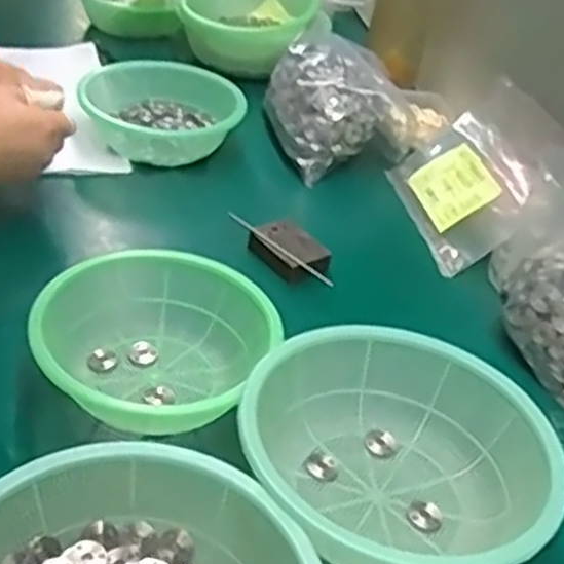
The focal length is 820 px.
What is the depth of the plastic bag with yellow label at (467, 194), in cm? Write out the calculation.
Edges: (416, 228), (515, 153)
Physical size ≈ 11.7 cm
Size in pixels = √((515 − 416)² + (228 − 153)²) = 124 px
Depth = focal length × physical size / size in pixels = 820 × 11.7 / 124 = 77.4 cm
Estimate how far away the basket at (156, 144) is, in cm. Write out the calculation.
Edges: (76, 88), (245, 115)
Physical size ≈ 17.6 cm
Size in pixels = √((245 − 76)² + (115 − 88)²) = 171 px
Depth = focal length × physical size / size in pixels = 820 × 17.6 / 171 = 84.4 cm
